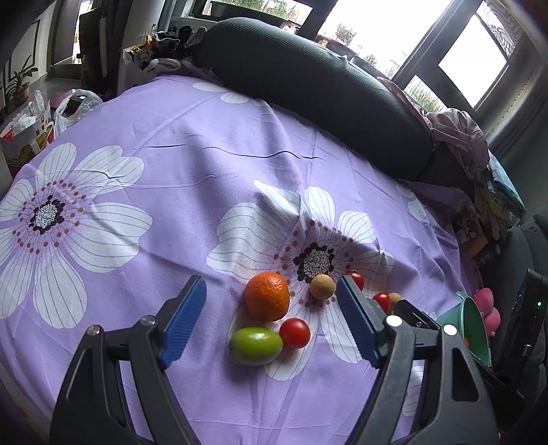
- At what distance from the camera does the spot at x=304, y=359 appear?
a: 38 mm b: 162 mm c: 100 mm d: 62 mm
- b
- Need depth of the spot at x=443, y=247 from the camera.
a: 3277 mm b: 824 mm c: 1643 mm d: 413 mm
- d
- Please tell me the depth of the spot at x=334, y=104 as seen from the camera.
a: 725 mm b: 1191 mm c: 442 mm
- c
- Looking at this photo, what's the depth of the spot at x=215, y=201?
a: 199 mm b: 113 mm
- a
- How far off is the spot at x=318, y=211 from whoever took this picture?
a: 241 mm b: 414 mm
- a
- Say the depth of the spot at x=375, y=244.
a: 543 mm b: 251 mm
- b
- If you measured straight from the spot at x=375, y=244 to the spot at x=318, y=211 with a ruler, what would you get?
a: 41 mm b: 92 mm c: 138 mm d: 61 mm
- b
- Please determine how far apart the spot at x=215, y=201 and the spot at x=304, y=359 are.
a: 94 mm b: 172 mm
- b
